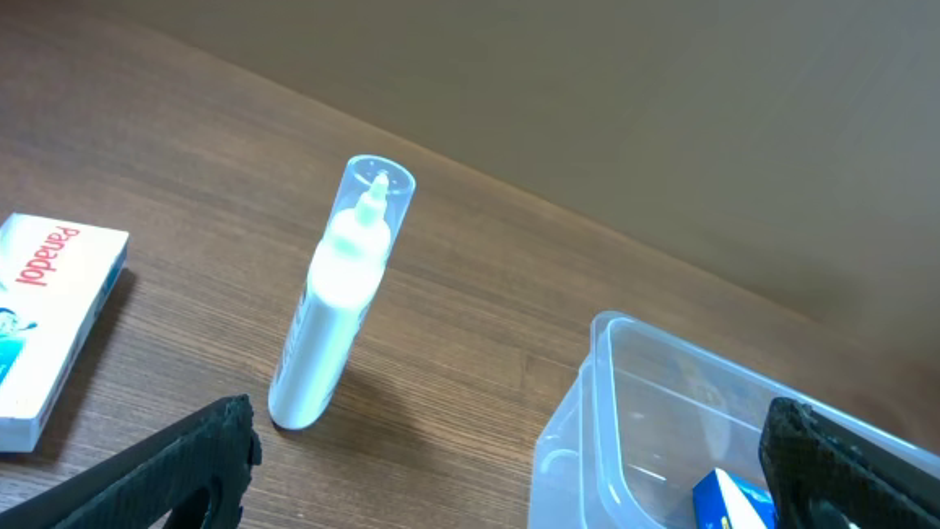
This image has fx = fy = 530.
In the direction the gripper is pointing, how far off is the white box seen at [57, 259] (centimeters)? Digits only.
14.6
The container seen at [657, 422] closer than 40 cm to the fingertips? Answer yes or no.
Yes
Exercise: find the lateral displacement from the fingertips to the white box seen at [57, 259]. Answer in centimeters.
left by 21.5
Whether the bottle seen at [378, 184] is to the gripper's right. Answer yes or no.
No
remaining fingertip advance to the bottle (centimeters)? Digits only.
13.8
